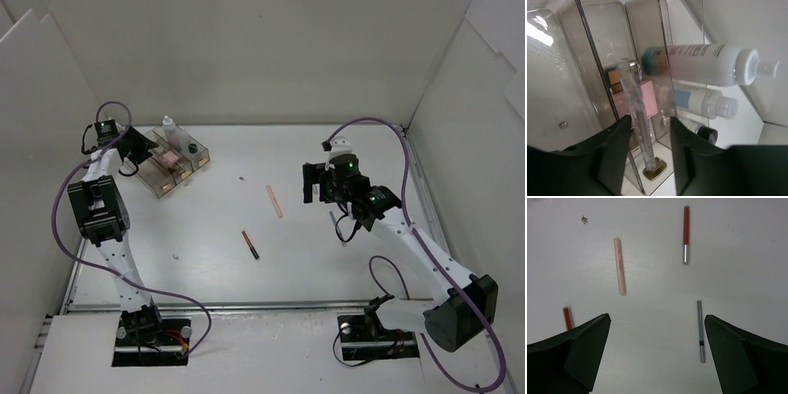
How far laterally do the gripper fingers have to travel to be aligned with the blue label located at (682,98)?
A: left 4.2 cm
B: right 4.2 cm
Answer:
B: right 4.2 cm
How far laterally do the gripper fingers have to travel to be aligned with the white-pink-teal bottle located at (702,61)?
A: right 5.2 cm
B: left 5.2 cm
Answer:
A: right 5.2 cm
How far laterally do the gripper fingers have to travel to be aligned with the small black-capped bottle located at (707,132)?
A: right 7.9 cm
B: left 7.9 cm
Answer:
A: right 7.9 cm
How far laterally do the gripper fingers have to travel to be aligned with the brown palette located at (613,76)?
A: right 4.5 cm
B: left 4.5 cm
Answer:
B: left 4.5 cm
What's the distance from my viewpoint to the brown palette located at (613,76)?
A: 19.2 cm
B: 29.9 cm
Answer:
A: 19.2 cm
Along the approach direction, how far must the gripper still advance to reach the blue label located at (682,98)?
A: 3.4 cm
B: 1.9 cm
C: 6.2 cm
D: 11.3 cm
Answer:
C: 6.2 cm
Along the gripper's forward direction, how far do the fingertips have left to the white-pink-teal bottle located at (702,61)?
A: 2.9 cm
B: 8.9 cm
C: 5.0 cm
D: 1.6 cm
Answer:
C: 5.0 cm
